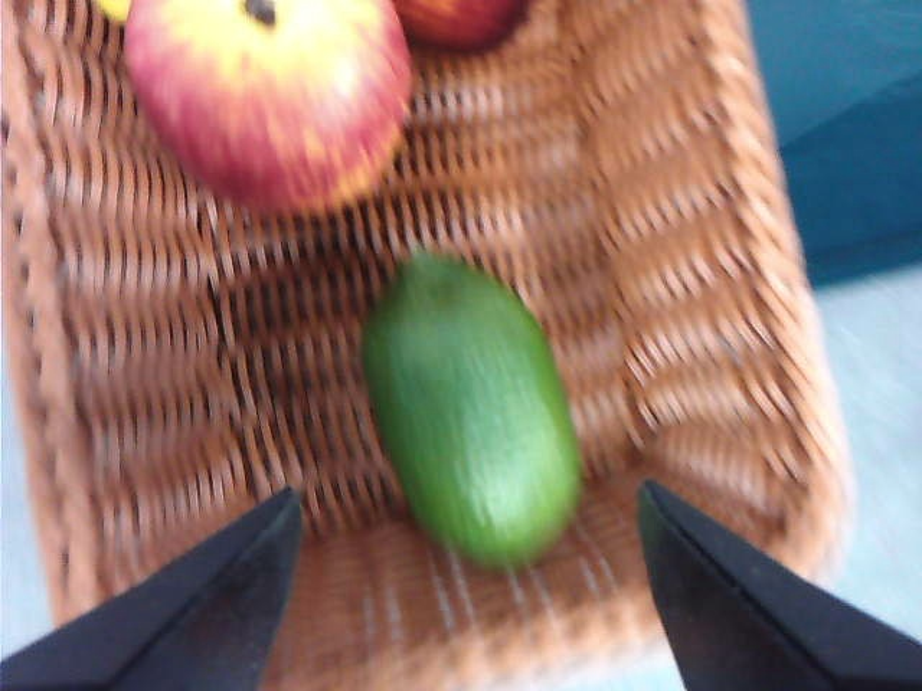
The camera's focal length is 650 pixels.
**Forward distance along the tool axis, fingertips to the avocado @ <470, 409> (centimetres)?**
4.3

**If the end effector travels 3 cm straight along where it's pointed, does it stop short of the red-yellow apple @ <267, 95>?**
yes

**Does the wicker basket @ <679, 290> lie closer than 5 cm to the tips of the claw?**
no

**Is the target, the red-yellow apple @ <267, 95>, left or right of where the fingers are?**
left

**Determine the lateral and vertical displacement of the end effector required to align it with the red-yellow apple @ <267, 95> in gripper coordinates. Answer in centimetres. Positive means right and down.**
-4.8, -7.2

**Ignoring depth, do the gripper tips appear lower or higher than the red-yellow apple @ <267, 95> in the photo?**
lower

